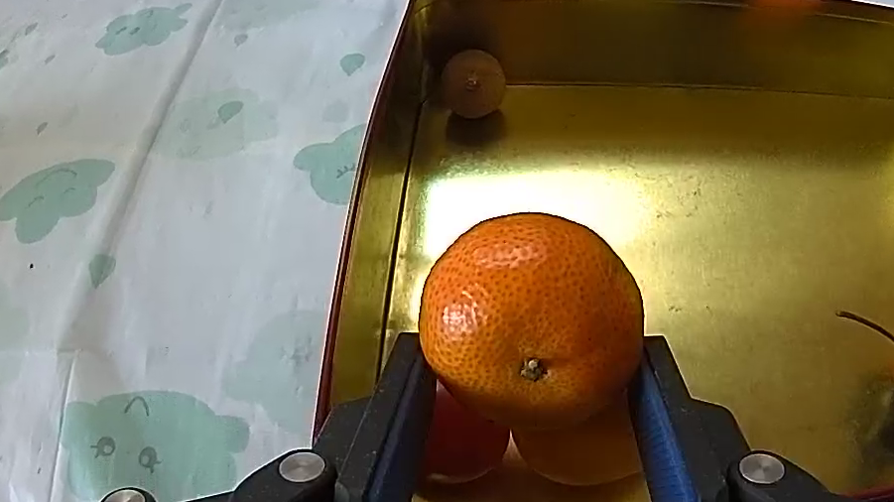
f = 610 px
What's the orange at <528, 320>'s width? No need to be exact. Answer: Maybe 4 cm.
How far into the scene is the gold tin tray, counting from the camera? No need to be exact. Answer: About 22 cm from the camera.
Is the orange at <528, 320> farther from the camera than the red tomato, or is it the other way around? Answer: The red tomato, I'd say.
